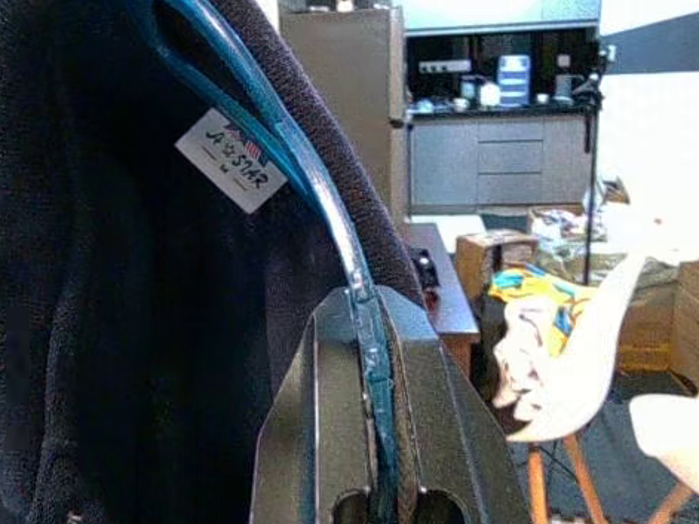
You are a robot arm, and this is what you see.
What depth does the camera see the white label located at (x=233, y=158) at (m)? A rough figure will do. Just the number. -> 0.13
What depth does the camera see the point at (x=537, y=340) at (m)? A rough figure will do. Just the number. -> 1.05
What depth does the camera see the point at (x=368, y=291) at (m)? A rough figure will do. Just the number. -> 0.09
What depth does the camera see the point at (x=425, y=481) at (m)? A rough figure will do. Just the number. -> 0.07
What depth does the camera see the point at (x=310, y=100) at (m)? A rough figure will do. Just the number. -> 0.12
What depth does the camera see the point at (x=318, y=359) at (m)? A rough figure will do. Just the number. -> 0.08
